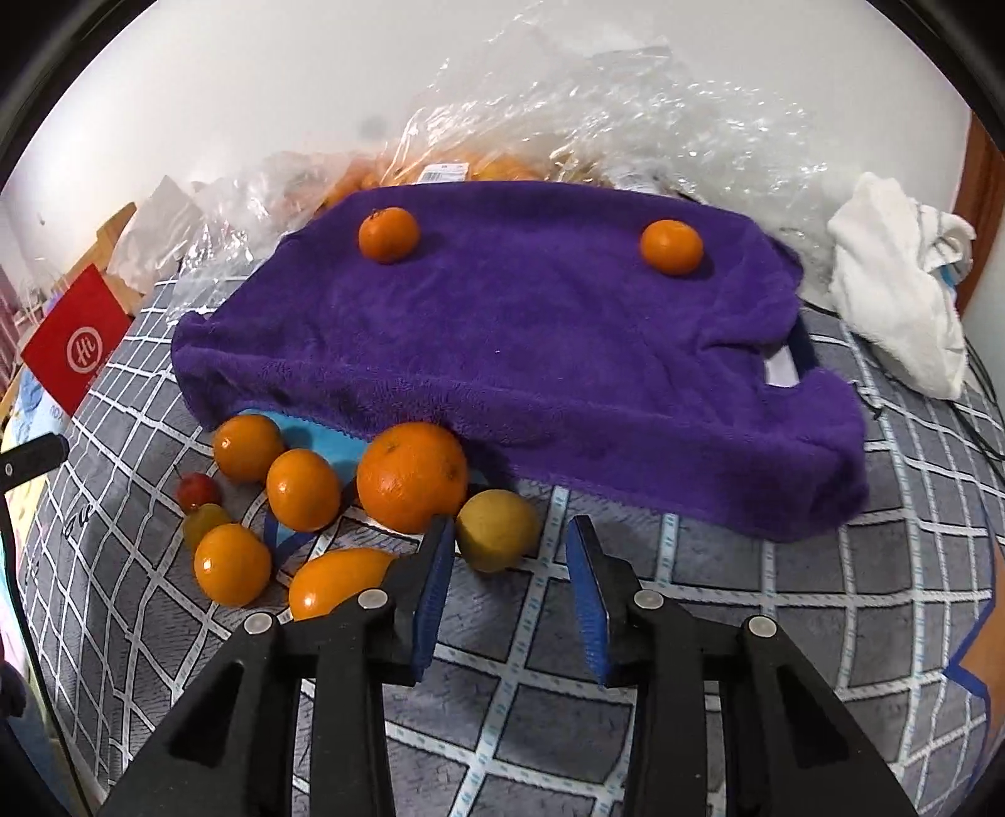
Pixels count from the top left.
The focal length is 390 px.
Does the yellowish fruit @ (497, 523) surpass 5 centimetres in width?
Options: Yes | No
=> No
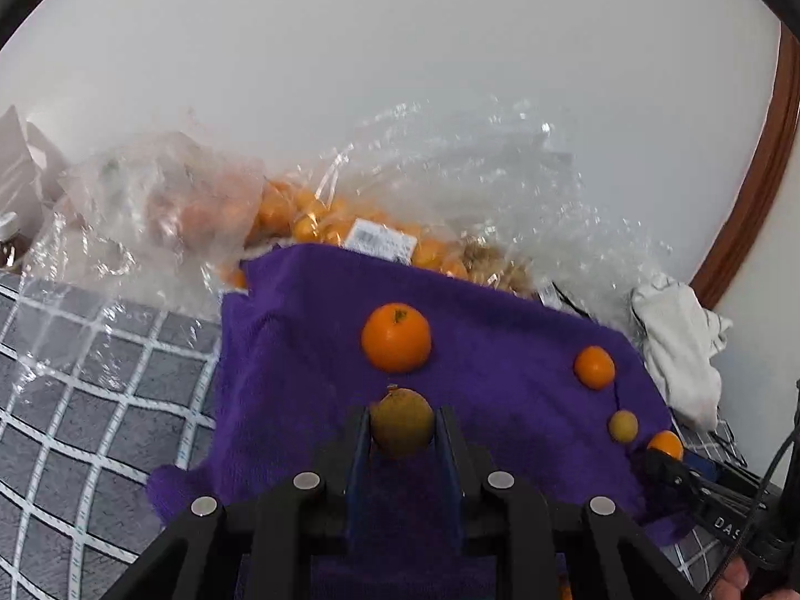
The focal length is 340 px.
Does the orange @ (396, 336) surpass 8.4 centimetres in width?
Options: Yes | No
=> No
